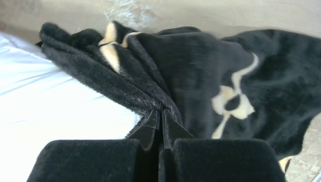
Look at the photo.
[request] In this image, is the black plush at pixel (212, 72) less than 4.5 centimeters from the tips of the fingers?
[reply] No.
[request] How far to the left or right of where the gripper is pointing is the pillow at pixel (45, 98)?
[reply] 18 centimeters to the left.
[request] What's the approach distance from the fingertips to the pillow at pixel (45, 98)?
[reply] 7 centimeters.
